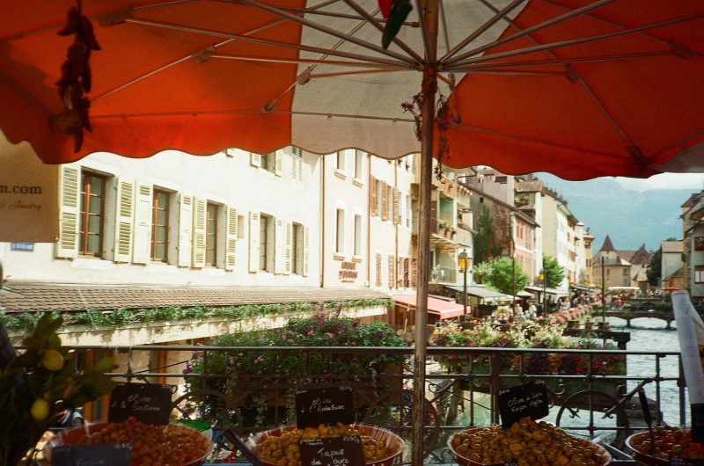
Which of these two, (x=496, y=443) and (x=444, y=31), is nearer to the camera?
(x=496, y=443)

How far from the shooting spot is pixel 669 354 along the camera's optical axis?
15.5ft

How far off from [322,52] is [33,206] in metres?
2.11

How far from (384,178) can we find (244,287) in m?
12.5

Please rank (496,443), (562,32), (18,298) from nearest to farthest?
(496,443) < (562,32) < (18,298)

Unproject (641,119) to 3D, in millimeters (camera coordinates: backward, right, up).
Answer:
(-3477, 1598, 630)

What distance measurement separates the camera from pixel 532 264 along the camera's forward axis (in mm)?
72250

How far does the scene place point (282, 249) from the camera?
731 inches

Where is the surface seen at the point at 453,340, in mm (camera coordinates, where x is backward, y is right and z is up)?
(-14031, 2267, -2404)

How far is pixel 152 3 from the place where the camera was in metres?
2.70

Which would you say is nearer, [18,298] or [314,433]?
[314,433]

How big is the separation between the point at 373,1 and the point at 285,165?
1578 centimetres

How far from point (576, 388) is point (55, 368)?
1356 centimetres

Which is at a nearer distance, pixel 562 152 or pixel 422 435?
pixel 422 435

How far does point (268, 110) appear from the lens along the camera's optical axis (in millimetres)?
3705

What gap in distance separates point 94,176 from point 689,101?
1071 cm

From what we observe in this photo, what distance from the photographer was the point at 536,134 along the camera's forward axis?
384cm

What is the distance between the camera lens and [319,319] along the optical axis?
767 centimetres

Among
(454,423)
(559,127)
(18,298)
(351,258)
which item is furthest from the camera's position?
(351,258)

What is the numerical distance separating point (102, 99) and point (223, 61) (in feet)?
2.35

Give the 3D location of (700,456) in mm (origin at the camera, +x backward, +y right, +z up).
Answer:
(-2312, 1279, -823)

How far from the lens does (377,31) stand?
10.9 ft

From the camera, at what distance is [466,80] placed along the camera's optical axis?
3.62 meters
